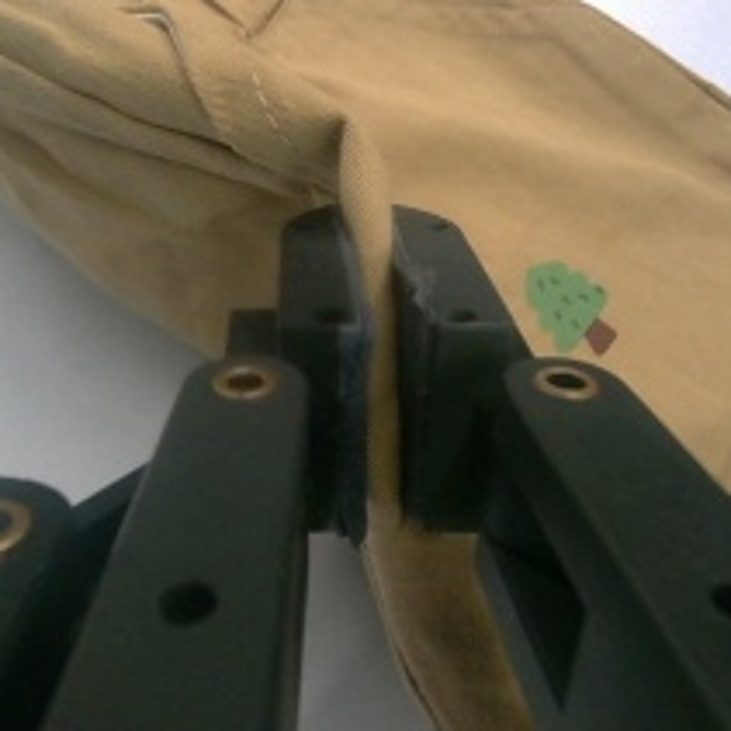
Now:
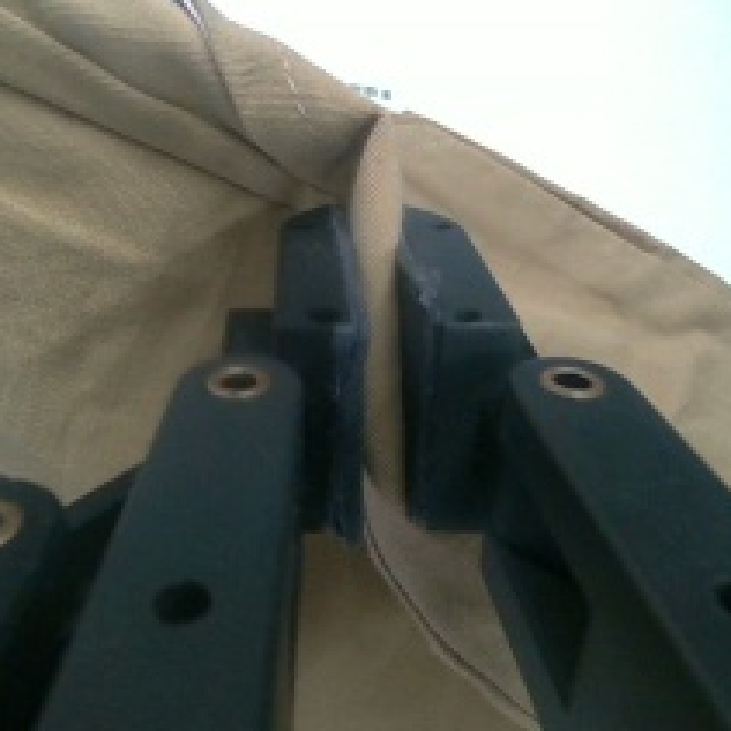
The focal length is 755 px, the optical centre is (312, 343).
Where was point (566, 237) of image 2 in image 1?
[694, 115]
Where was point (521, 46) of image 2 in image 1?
out of view
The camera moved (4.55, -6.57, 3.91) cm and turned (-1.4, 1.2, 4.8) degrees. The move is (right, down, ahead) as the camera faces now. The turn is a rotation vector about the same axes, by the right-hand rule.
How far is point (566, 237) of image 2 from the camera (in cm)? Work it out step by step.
Same point in image 1: (694, 115)
Lens distortion: small
Corrected for the turn = (694, 115) rotated by (1.4, -1.2, -4.8) degrees = (656, 67)
Disparity in y = 67 - 237 = -170 px
Pixels from centre = 67 - 343 = -276 px
Depth = (focal length * move down - pixels from centre * move ahead) / disparity = (755 * (-6.57) - (-276) * 3.91) / (-170) = (-4960.35 - (-1079.16)) / (-170) = -3881.19 / (-170) = 22.8 cm
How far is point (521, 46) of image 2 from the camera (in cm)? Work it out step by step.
Same point in image 1: out of view, so can't triangulate
Estimated depth ≈ 27.2 cm
